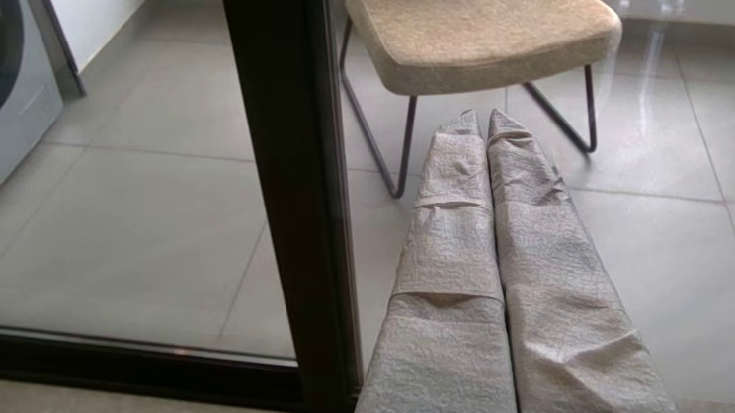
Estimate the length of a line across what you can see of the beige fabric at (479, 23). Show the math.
Actual size ~ 62.6 cm
Opposite edges: (365, 40), (607, 6)
Apparent size = sqrt((607 - 365)**2 + (40 - 6)**2) = 244 px
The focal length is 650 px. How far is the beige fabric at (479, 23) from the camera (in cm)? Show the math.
Distance = focal length * actual size / apparent size = 650 * 62.6 / 244 = 166.8 cm
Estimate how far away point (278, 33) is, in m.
0.704
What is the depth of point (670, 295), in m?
1.509
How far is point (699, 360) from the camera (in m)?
1.393
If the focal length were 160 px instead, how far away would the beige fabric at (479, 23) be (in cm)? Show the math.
Distance = focal length * actual size / apparent size = 160 * 62.6 / 244 = 41.0 cm
